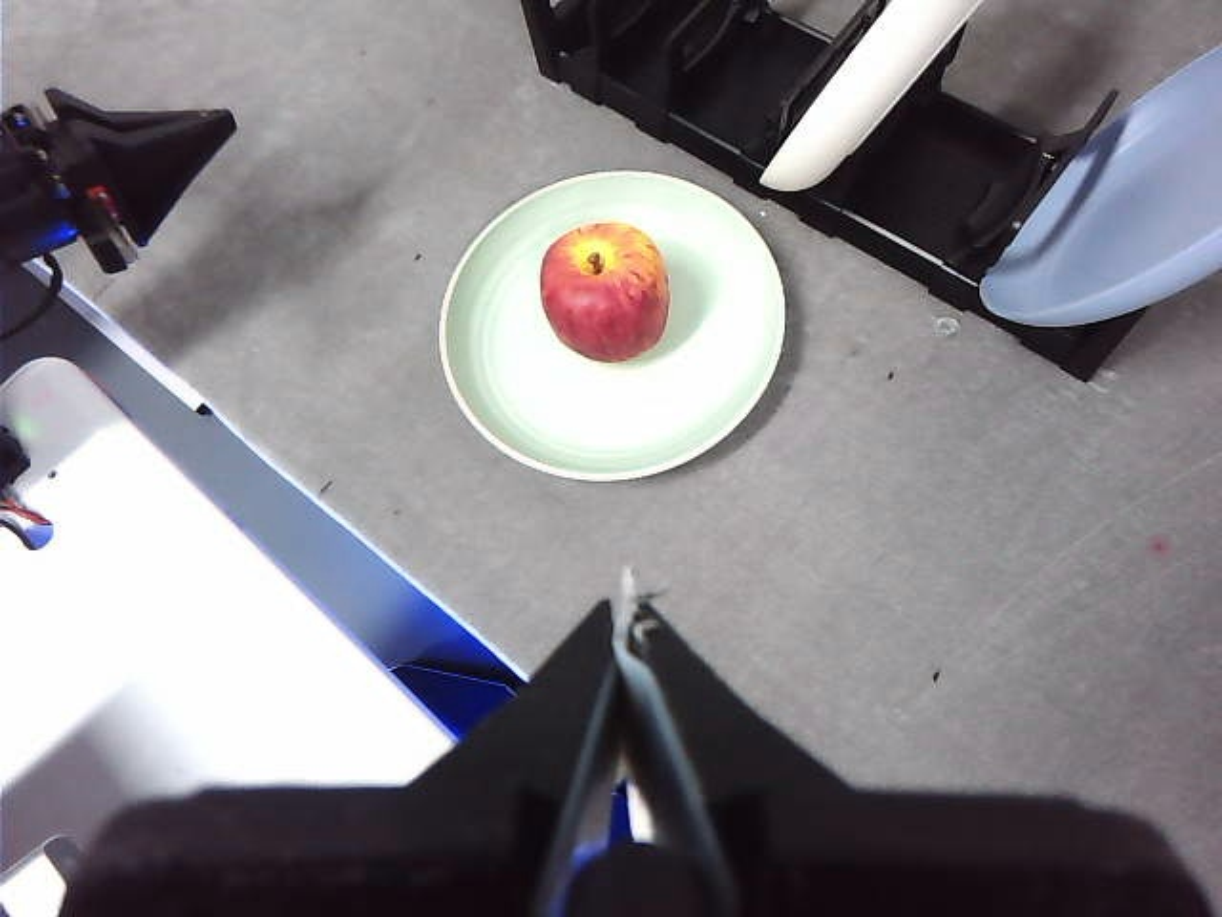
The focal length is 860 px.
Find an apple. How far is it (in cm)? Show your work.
Position in the image: (604, 285)
Edge pixels: (605, 222), (605, 360)
Span in pixels = 360 - 222 = 138 px
Actual span ~ 7.3 cm
Depth = focal length * actual span / span in pixels = 860 * 7.3 / 138 = 45.5 cm
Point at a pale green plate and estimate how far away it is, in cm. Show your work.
Position in the image: (569, 415)
Edge pixels: (440, 326), (783, 326)
Span in pixels = 783 - 440 = 343 px
Actual span ~ 19.7 cm
Depth = focal length * actual span / span in pixels = 860 * 19.7 / 343 = 49.4 cm
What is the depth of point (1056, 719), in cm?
41.6
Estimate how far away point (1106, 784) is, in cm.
40.4
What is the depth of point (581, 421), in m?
0.492
